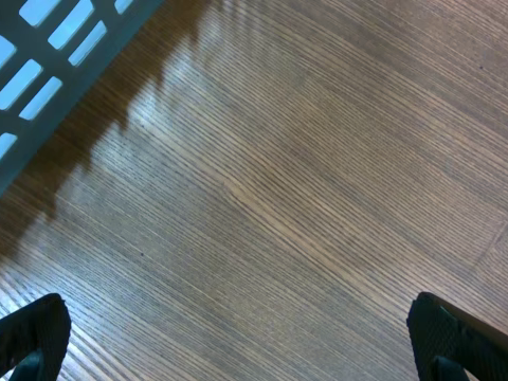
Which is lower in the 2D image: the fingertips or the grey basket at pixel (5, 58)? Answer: In the 2D image, the fingertips appear lower than the grey basket at pixel (5, 58).
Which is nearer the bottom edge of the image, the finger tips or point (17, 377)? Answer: Point (17, 377) is nearer the bottom of the image than the finger tips.
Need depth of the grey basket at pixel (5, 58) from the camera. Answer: I'd say 13.9 cm.
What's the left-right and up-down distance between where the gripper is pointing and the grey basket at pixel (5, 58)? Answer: The move is 9.6 cm left and 6.0 cm up.
